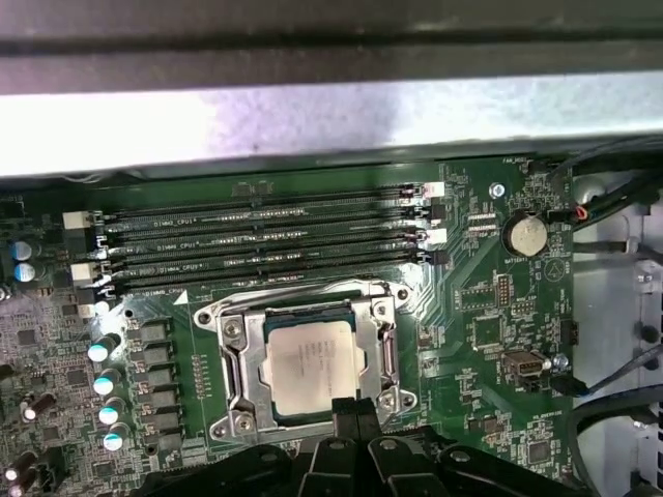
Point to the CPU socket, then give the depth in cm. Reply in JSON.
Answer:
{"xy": [310, 363], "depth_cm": 19.0}

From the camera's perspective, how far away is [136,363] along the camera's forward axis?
18.4 cm

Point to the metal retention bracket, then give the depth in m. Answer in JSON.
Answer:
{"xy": [235, 363], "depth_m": 0.187}

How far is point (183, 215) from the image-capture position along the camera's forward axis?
0.586 feet

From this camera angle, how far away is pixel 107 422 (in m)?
0.18

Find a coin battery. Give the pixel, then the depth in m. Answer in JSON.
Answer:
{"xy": [524, 235], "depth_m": 0.203}

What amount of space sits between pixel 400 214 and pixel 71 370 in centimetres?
16.4

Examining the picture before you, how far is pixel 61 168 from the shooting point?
0.04m

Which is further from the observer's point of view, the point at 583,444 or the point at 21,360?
the point at 583,444

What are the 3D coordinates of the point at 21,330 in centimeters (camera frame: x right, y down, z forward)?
(-13.3, 3.4, 17.5)

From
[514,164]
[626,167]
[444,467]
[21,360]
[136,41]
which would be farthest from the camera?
[626,167]

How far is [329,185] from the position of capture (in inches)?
7.39

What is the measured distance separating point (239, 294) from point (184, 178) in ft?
0.18

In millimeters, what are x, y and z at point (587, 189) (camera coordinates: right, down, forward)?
(144, -35, 227)

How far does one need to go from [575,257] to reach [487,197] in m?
0.08

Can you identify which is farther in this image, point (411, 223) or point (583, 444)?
point (583, 444)

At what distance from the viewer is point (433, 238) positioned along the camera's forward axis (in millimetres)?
182

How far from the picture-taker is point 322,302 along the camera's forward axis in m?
0.19

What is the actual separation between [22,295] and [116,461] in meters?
0.09

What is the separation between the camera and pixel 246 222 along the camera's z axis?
183mm
